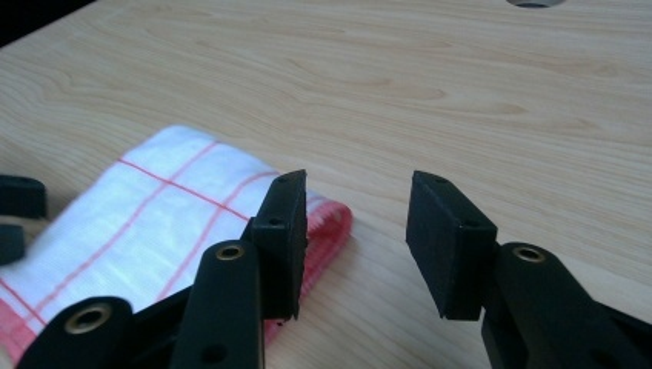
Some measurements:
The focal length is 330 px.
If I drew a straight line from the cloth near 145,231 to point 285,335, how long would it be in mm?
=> Roughly 85mm.
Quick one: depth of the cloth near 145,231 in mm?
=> Roughly 163mm.
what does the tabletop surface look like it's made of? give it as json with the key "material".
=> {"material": "wood or wood-look laminate"}
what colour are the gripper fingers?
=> the gripper fingers are black.
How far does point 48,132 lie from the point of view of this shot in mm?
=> Roughly 278mm.
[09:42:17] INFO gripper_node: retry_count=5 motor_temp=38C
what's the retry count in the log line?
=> the retry count is 5.
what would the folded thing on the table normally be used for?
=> it looks like a kitchen towel, normally used for drying dishes or wiping things up.
